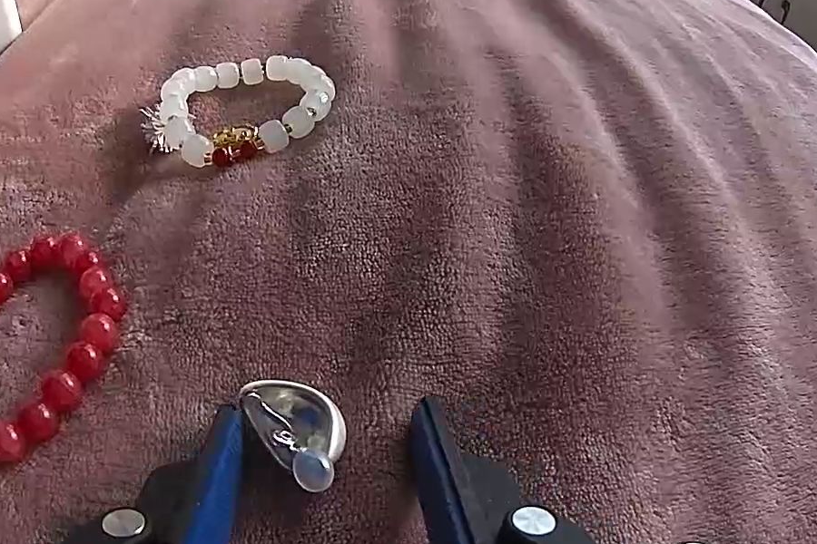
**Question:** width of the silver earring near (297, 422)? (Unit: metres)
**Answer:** 0.017 m

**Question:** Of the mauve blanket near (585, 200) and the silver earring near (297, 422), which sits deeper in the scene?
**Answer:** the mauve blanket

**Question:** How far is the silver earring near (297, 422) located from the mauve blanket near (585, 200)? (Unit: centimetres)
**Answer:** 10.9 cm

